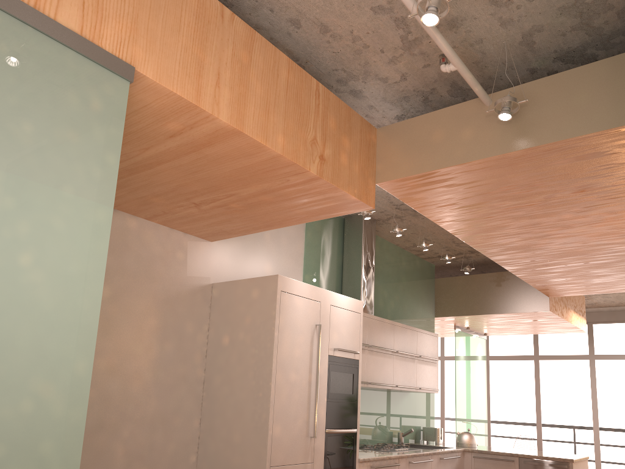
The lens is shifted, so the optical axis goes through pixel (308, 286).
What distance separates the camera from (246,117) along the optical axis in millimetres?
2623

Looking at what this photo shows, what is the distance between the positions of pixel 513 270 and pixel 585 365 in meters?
6.02

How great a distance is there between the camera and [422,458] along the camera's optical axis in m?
5.58

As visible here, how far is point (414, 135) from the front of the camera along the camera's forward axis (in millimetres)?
3454

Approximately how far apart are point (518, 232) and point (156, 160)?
2.94 m

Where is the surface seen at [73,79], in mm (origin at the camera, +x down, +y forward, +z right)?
(-738, 1920, -837)

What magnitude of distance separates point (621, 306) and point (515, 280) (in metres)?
4.42

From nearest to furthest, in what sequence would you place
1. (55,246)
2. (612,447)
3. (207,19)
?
1. (55,246)
2. (207,19)
3. (612,447)

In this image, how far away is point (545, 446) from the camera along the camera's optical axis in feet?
34.7

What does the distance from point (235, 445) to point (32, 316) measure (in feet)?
8.18

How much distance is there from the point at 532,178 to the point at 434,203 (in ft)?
2.32

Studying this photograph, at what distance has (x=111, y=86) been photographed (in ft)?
6.69

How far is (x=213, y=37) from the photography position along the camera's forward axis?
8.18ft

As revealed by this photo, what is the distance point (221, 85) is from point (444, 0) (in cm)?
124

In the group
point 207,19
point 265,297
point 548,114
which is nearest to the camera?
point 207,19

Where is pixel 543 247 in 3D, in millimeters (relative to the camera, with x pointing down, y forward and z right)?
(-347, 4766, 2079)

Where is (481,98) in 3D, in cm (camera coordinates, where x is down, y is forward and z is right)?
(-108, 310, 100)

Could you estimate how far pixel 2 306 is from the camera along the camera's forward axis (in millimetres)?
1664

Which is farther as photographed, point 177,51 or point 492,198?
point 492,198

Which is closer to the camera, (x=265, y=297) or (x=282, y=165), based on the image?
(x=282, y=165)

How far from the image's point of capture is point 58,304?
5.92ft

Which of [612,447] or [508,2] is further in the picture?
[612,447]

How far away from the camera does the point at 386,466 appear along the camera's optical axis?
193 inches
